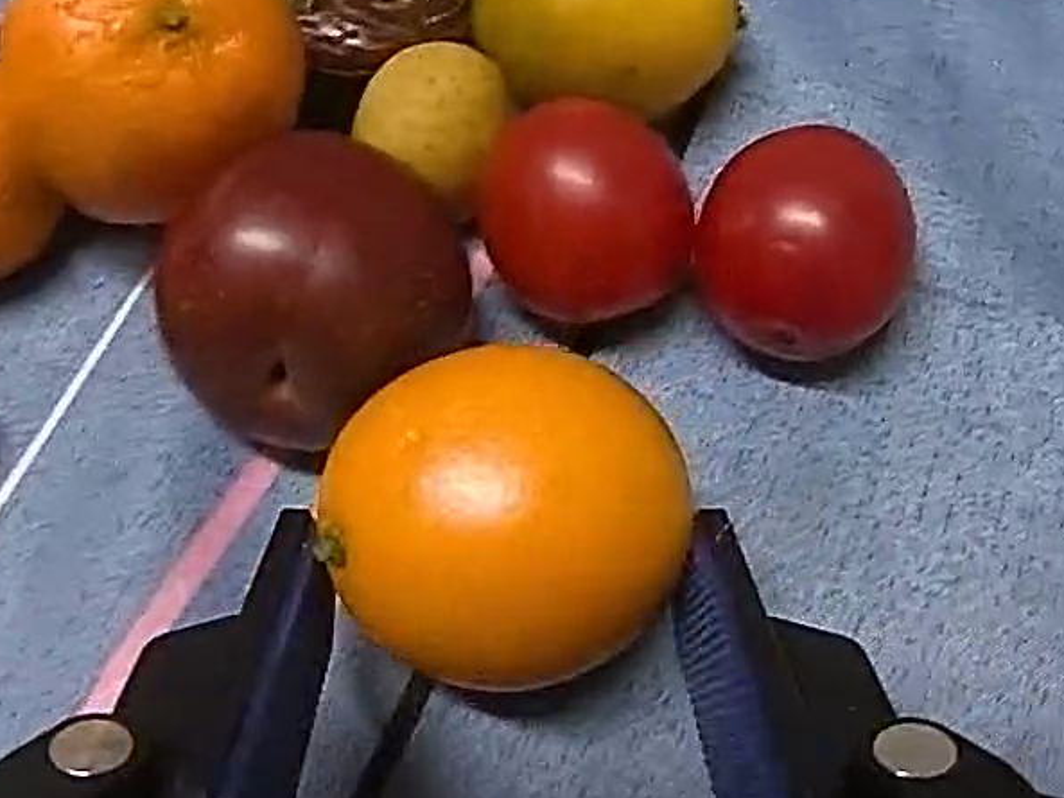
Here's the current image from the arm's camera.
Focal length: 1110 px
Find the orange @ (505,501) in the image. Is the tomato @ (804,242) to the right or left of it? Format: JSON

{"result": "right"}

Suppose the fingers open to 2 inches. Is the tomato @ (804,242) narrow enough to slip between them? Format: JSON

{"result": true}

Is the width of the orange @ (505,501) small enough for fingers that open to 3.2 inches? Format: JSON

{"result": true}

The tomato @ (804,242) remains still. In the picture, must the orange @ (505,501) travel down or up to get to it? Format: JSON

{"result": "up"}

